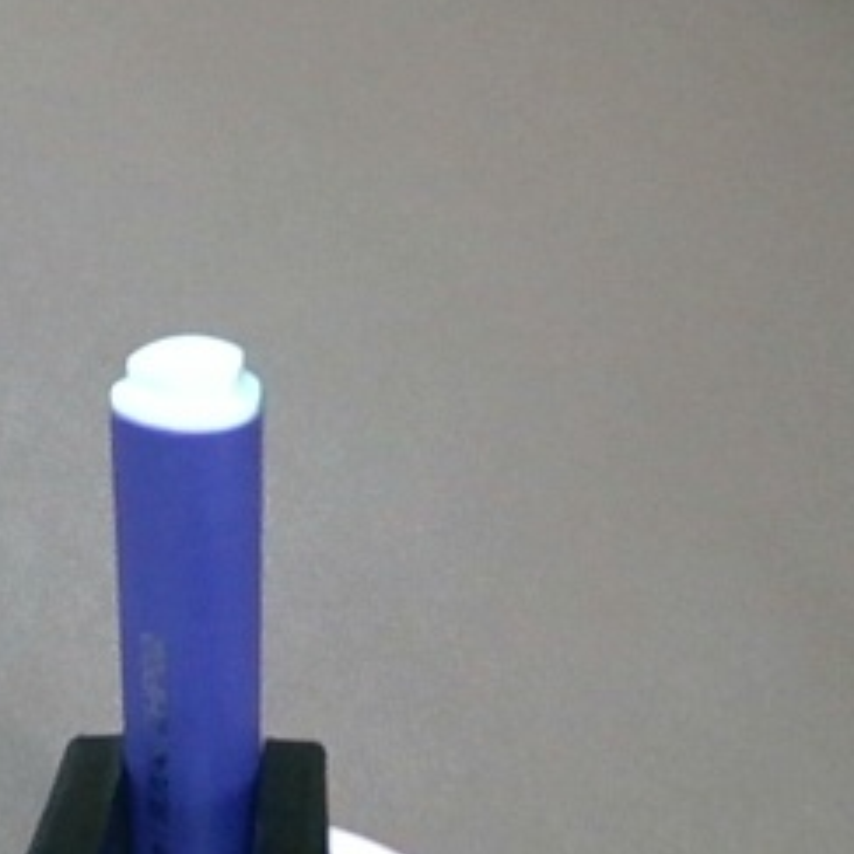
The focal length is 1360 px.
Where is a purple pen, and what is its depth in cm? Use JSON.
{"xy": [183, 404], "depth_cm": 12.9}
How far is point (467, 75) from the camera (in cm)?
33.9
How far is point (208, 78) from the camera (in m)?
0.33
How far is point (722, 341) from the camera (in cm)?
30.9
